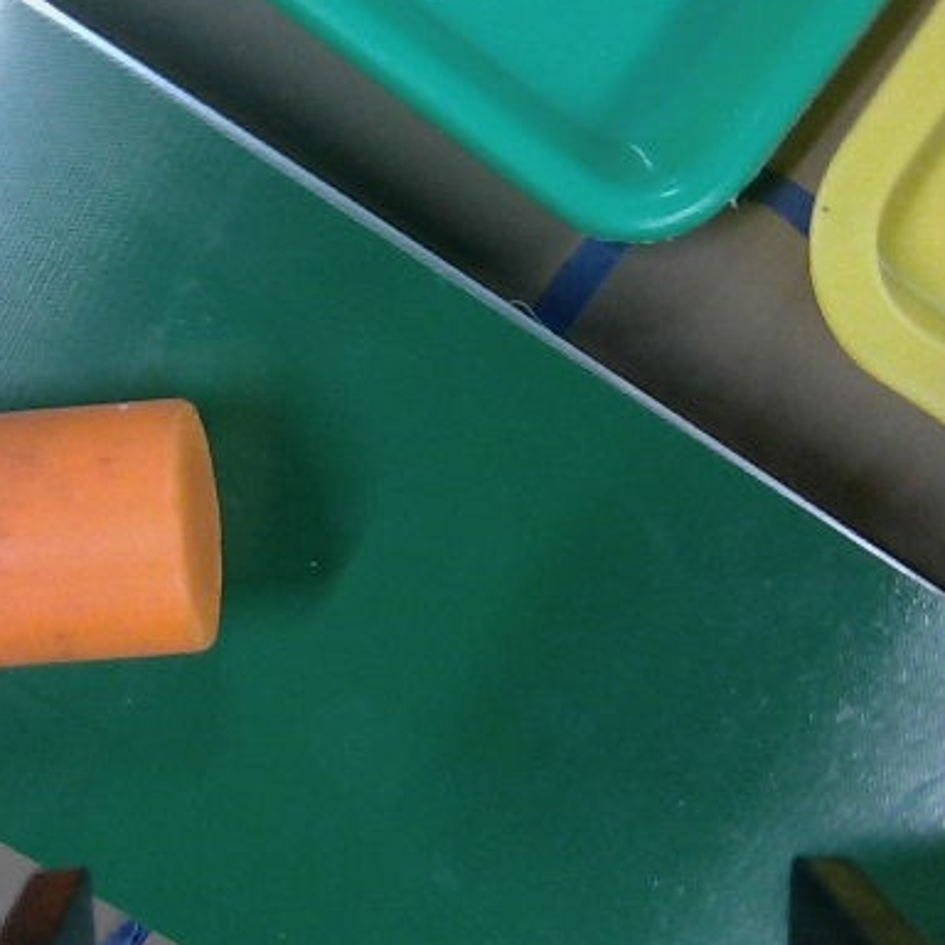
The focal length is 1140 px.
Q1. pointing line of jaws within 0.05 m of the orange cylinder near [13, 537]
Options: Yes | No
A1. No

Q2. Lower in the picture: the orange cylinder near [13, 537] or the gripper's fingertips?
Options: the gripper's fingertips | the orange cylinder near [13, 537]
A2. the gripper's fingertips

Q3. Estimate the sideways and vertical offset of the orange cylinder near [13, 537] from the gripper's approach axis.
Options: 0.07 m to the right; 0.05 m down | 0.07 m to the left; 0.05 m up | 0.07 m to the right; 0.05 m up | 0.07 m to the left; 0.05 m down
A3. 0.07 m to the left; 0.05 m up

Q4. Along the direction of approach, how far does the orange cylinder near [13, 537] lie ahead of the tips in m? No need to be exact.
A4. 0.03 m.

